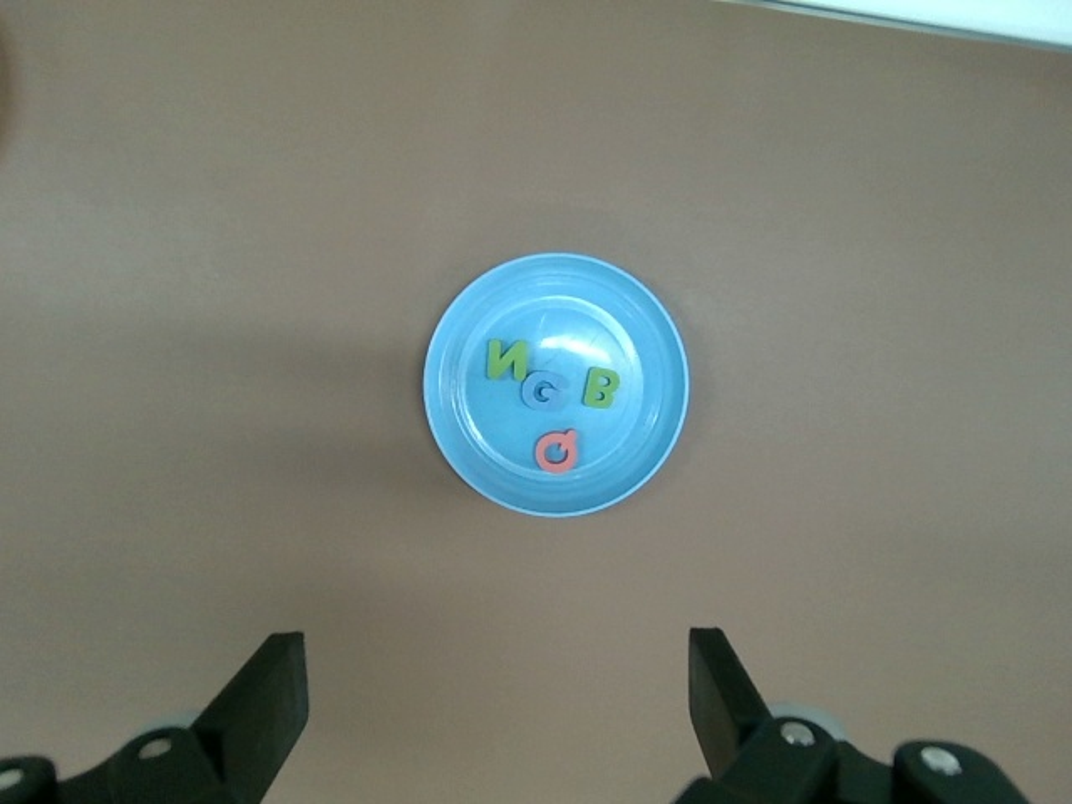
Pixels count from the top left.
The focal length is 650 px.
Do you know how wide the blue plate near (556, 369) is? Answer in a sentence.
To fit around the blue plate near (556, 369), the fingers should spread 19.7 cm.
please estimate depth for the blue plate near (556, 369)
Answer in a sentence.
The blue plate near (556, 369) has a depth from the camera of 50.2 cm.
